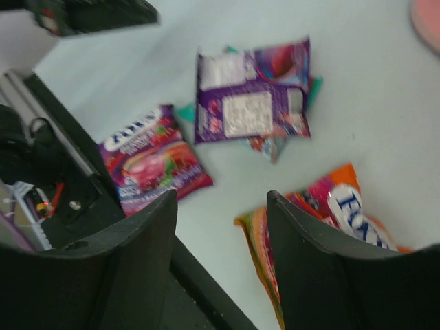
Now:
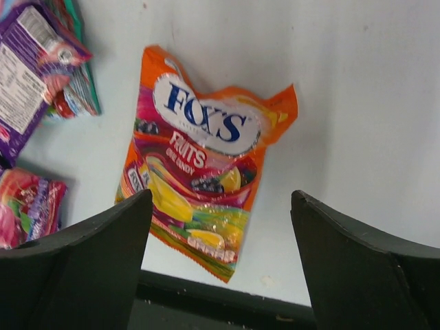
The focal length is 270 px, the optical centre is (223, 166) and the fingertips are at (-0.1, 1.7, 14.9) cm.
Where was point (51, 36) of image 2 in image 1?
[299, 111]
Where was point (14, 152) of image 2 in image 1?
[207, 139]
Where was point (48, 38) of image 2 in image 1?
[296, 111]
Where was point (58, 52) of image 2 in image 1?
[295, 121]
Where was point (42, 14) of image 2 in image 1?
[304, 98]
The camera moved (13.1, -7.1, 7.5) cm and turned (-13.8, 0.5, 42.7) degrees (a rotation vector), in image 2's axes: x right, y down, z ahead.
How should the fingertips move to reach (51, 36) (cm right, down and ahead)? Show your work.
Match in image 1: (299, 111)
Lens distortion: small
Corrected for the turn = (299, 111) rotated by (13.8, -0.5, -42.7) degrees = (216, 3)
Shift in x = 216 − 51 = 165 px
Pixels from centre = 216 − 223 = -7 px
Depth = (focal length × move right − pixels from centre × move ahead) / shift = (270 × 13.1 − (-7) × 7.5) / 165 = (3537 − (-52.5)) / 165 = 3589.5 / 165 = 21.8 cm
Right of the camera ≈ -14.1 cm
Down from the camera ≈ -10.7 cm
Offset = (right, down, depth) − fingertips = (-14.1, -10.7, 21.8) − (-0.1, 1.7, 14.9) = (-14.0, -12.4, 6.9) cm
Between the fingers? no
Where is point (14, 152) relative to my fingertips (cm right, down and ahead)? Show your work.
Match in image 1: (207, 139)
Lens distortion: small
Corrected for the turn = (207, 139) rotated by (13.8, -0.5, -42.7) degrees = (165, 97)
Shift in x = 165 − 14 = 151 px
Pixels from centre = 165 − 223 = -58 px
Depth = (focal length × move right − pixels from centre × move ahead) / shift = (270 × 13.1 − (-58) × 7.5) / 151 = (3537 − (-435)) / 151 = 3972 / 151 = 26.3 cm
Right of the camera ≈ -20.6 cm
Down from the camera ≈ -1.4 cm
Offset = (right, down, depth) − fingertips = (-20.6, -1.4, 26.3) − (-0.1, 1.7, 14.9) = (-20.5, -3.1, 11.4) cm
Between the fingers? no
